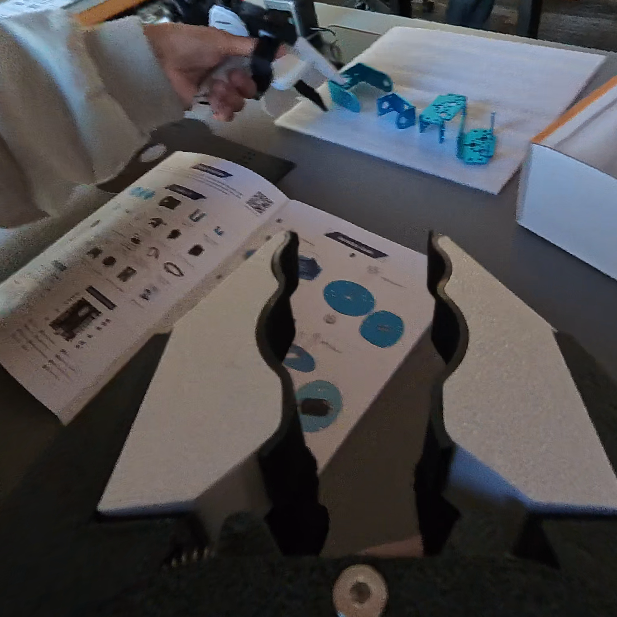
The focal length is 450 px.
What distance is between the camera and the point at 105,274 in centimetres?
45.2

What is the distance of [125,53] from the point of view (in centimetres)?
42.0

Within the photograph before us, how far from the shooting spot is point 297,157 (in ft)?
1.720

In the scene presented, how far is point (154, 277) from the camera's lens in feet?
1.451

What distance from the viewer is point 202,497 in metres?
0.067

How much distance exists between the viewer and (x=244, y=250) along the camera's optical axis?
17.82 inches

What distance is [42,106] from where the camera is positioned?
1.316ft

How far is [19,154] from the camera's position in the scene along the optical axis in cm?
40.4

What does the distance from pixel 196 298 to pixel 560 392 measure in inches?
15.13

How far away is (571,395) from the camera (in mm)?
74

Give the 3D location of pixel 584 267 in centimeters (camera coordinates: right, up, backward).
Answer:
(22.6, 3.4, -33.6)

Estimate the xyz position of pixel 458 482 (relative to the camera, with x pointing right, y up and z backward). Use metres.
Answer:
(0.024, -0.027, -0.070)

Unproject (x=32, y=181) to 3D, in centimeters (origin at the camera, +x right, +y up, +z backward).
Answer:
(-23.2, 11.2, -42.0)
